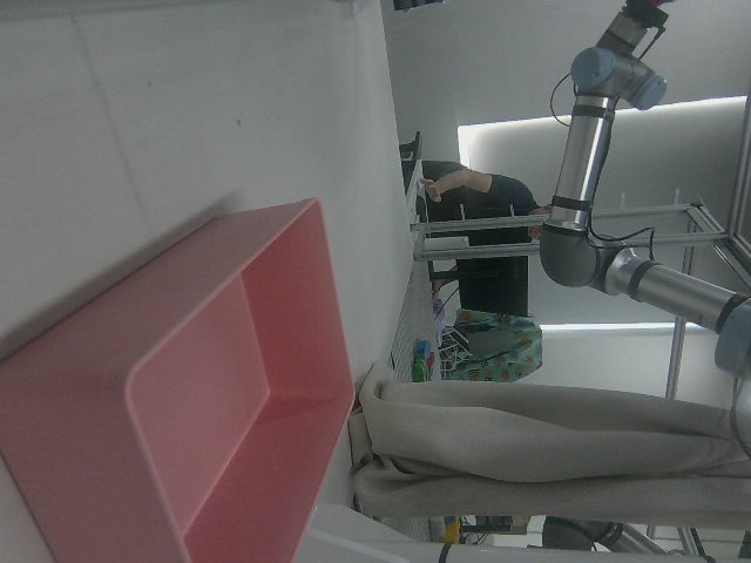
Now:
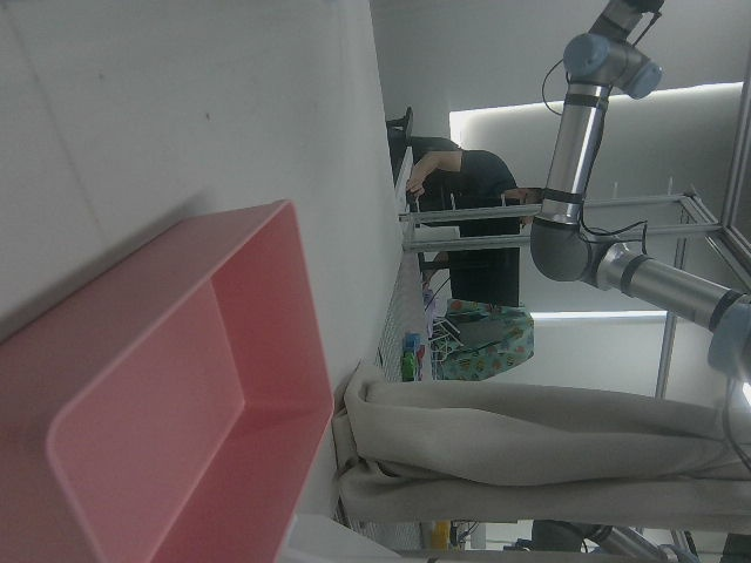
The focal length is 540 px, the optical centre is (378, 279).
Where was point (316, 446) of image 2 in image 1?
[339, 431]
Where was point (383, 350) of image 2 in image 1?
[394, 355]
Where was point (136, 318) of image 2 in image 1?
[191, 294]
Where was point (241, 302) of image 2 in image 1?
[269, 295]
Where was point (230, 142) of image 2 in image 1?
[258, 147]
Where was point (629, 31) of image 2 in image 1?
[634, 45]
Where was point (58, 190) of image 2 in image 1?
[114, 184]
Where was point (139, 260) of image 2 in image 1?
[182, 250]
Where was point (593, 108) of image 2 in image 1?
[600, 119]
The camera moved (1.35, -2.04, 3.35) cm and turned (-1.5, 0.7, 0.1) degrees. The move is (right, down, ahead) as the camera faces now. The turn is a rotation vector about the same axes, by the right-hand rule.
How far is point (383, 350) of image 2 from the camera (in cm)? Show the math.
Same point in image 1: (394, 355)
Lens distortion: small
With the camera's turn undone = (394, 355) rotated by (1.5, -0.7, -0.1) degrees = (387, 341)
Parallax in y = 341 - 350 = -9 px, too small to triangulate
Depth by eye ≈ 134.4 cm
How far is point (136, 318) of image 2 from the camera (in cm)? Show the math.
Same point in image 1: (191, 294)
Lens distortion: small
With the camera's turn undone = (191, 294) rotated by (1.5, -0.7, -0.1) degrees = (184, 280)
Parallax in x = 184 - 136 = 48 px
Pixels from centre = 184 - 378 = -194 px
Depth = (focal length × move right - pixels from centre × move ahead) / parallax = (540 × 1.35 - (-194) × 3.35) / 48 = (729 - (-649.9)) / 48 = 1378.9 / 48 = 28.7 cm
